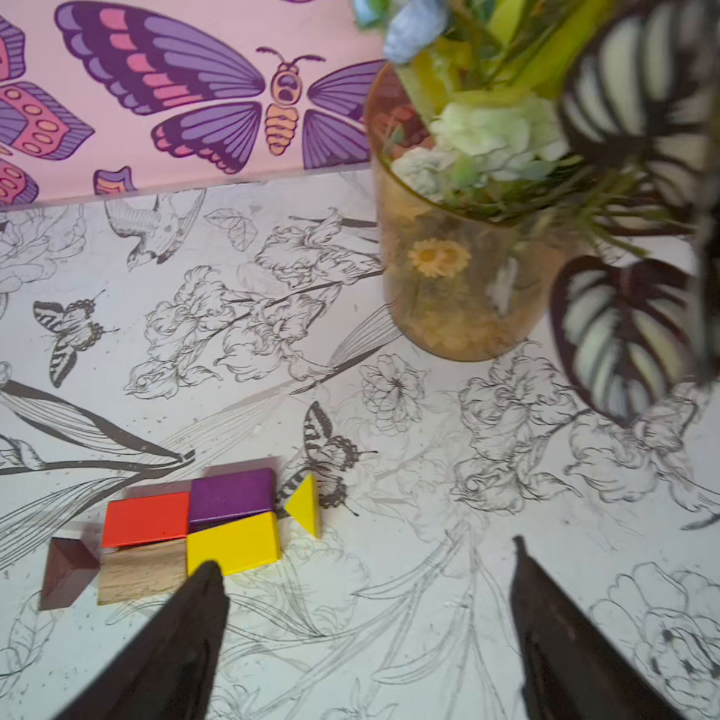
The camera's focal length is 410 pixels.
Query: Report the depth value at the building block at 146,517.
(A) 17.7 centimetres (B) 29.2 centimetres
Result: (B) 29.2 centimetres
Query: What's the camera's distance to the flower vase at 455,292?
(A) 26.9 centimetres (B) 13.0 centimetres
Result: (A) 26.9 centimetres
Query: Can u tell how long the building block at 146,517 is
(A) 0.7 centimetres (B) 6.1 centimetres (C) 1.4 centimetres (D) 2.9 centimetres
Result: (B) 6.1 centimetres
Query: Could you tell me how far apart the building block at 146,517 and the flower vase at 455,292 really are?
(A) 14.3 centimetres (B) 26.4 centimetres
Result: (B) 26.4 centimetres
